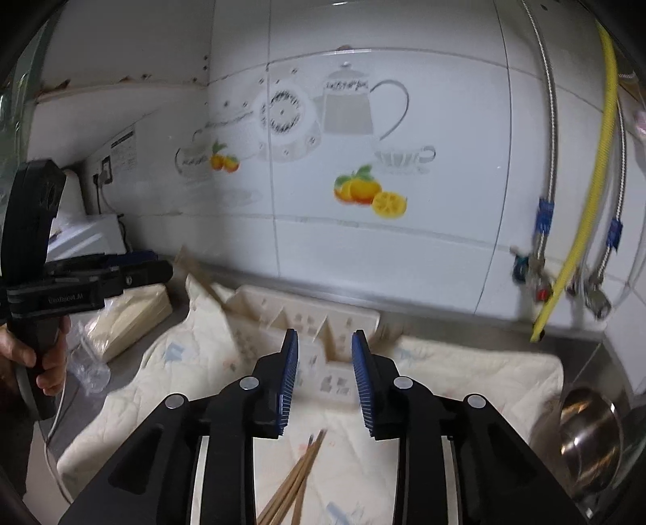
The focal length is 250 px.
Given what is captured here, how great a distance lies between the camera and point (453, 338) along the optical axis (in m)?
0.330

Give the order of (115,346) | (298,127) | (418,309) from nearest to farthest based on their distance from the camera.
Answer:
(298,127) < (418,309) < (115,346)

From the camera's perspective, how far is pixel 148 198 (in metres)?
0.478

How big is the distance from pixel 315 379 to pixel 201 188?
1.249 ft

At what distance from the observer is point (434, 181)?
0.892 ft

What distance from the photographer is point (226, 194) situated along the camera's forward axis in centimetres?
39.1

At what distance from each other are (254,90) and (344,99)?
14.2cm

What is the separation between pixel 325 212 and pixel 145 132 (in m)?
0.471

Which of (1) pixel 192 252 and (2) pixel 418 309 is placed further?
(1) pixel 192 252

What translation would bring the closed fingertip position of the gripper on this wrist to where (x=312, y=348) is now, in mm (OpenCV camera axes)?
(-12, 43, 130)

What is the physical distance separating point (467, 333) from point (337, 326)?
19.9 cm

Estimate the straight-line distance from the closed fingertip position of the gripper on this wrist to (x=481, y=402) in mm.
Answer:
86

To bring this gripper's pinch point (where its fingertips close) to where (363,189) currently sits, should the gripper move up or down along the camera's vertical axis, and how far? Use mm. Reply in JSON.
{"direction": "up", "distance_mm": 149}

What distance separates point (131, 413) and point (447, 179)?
576mm

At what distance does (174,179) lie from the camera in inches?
16.50

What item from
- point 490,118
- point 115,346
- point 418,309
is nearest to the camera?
point 490,118

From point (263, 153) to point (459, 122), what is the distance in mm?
276

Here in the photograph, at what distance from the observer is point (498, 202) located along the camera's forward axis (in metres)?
0.248

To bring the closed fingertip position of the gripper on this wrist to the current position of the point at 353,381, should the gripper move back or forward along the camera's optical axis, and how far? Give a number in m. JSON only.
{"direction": "forward", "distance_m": 0.148}

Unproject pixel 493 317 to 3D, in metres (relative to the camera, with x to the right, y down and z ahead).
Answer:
(0.263, 0.066, 0.312)

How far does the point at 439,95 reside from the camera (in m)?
0.215

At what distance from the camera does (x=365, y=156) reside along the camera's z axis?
0.948ft

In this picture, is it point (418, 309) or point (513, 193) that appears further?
point (418, 309)

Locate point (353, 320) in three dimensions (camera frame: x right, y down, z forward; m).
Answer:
(0.039, 0.056, 0.301)

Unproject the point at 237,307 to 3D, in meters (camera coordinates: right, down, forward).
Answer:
(-0.117, 0.045, 0.329)

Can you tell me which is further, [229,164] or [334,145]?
[229,164]

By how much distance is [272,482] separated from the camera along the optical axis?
0.718 feet
